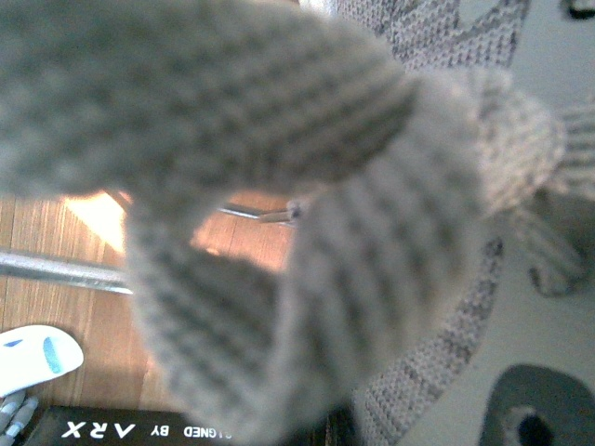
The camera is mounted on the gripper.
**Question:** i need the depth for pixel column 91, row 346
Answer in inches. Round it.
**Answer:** around 26 in

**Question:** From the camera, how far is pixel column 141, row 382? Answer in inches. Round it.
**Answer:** around 27 in

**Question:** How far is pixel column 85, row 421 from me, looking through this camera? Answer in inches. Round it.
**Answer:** around 25 in

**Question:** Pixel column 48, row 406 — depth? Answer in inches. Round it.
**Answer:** around 26 in

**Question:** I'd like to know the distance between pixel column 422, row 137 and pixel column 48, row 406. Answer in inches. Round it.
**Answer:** around 32 in

